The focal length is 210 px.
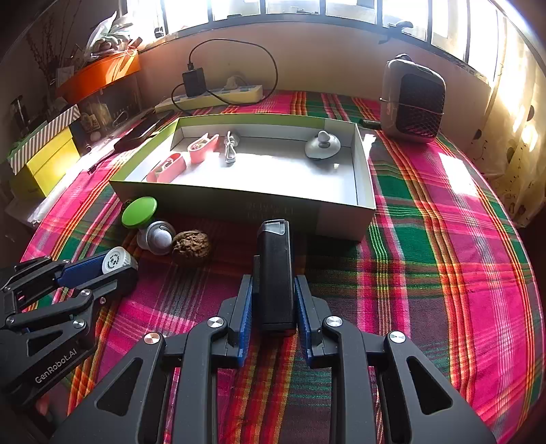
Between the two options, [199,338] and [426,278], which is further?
[426,278]

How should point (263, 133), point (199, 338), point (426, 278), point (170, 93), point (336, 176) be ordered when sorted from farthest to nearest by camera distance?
point (170, 93)
point (263, 133)
point (336, 176)
point (426, 278)
point (199, 338)

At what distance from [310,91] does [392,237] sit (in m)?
0.461

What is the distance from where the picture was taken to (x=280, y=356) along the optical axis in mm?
104

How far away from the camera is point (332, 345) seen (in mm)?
69

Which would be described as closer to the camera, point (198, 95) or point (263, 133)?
point (263, 133)

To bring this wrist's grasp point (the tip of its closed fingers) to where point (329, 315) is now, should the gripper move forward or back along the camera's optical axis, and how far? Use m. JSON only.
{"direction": "back", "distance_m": 0.044}

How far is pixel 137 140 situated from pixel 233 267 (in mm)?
309

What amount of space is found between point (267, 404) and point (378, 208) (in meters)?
0.175

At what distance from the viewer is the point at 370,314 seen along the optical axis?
0.379ft

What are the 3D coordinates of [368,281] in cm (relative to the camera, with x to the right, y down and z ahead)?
(6.6, 3.6, 13.0)

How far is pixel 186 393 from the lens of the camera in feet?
0.140

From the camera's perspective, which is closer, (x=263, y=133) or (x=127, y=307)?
(x=127, y=307)

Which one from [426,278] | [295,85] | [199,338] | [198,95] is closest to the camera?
[199,338]

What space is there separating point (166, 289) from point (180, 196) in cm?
7.2

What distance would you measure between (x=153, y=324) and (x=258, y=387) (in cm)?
7.9

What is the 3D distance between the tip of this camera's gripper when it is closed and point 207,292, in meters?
0.043

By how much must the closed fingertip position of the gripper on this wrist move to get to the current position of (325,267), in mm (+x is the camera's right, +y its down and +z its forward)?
(35, -10, 9)

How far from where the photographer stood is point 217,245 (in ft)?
0.508

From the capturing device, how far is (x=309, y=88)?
0.439 meters

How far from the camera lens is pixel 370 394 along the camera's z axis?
4.1 centimetres

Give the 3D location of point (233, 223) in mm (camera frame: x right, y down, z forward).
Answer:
(-30, -5, 166)

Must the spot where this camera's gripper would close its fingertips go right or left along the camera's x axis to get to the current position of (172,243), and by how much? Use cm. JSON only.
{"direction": "left", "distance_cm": 6.7}

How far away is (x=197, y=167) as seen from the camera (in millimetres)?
221

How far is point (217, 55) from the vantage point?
390 mm

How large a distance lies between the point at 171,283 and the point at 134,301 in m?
0.035

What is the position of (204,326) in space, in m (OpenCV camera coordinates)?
(-0.027, 0.039, 0.075)
